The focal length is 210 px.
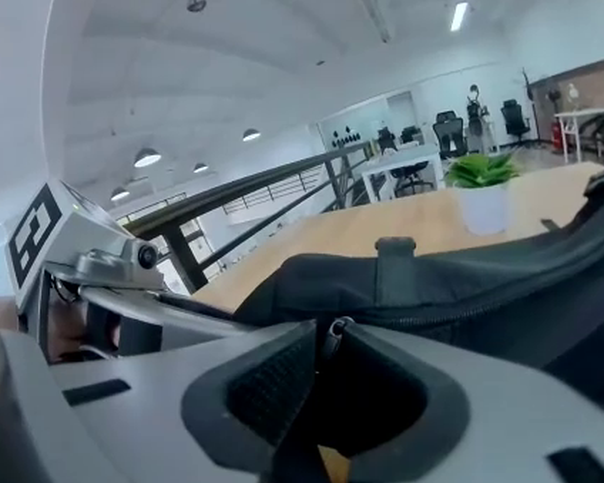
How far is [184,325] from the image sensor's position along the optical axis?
0.086m

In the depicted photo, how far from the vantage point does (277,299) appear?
13.0 centimetres

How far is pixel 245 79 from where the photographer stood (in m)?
3.966

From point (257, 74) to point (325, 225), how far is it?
498.1 centimetres

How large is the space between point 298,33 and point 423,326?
15.705 feet

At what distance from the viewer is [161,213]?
0.637 metres

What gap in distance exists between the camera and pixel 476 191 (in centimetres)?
28.6

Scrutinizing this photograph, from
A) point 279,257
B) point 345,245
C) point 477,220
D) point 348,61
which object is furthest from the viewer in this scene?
point 348,61

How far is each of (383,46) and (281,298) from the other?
241.96 inches

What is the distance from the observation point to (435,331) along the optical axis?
0.108 metres

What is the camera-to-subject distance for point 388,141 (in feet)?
10.045

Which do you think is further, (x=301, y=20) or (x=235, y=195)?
(x=301, y=20)

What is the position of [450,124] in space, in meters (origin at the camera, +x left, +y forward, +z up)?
(-2.308, 2.600, 1.808)

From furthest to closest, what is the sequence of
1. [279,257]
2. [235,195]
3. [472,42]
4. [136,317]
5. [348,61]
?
[348,61], [472,42], [235,195], [279,257], [136,317]

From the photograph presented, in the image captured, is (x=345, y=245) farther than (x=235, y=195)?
No

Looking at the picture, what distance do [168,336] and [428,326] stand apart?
0.431ft

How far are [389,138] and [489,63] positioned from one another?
3.256 metres

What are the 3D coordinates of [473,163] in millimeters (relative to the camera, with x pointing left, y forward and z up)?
(-289, 282, 129)

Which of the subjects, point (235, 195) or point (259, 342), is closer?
point (259, 342)

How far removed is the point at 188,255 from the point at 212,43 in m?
3.896

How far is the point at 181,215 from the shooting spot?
27.18 inches

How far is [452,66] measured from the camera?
3157 millimetres

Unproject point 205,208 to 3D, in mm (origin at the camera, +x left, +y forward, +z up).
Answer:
(362, 776, 118)
